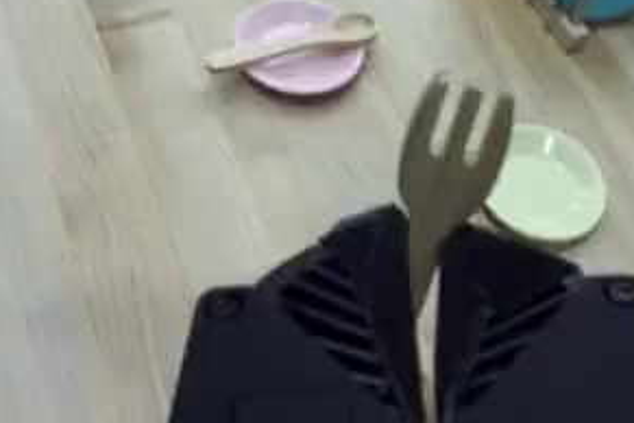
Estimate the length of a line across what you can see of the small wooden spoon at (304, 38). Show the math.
Physical size: about 10.6 cm
Opposite edges: (209, 57), (375, 25)
Apparent size = sqrt((375 - 209)^2 + (57 - 25)^2) = 169 px
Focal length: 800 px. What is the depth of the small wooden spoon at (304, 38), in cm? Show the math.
Depth = focal length * physical size / apparent size = 800 * 10.6 / 169 = 50.2 cm
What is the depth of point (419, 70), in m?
0.507
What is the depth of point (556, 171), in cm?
47.7
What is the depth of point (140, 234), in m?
0.401
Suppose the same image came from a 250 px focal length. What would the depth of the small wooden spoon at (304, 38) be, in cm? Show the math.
Depth = focal length * physical size / apparent size = 250 * 10.6 / 169 = 15.7 cm
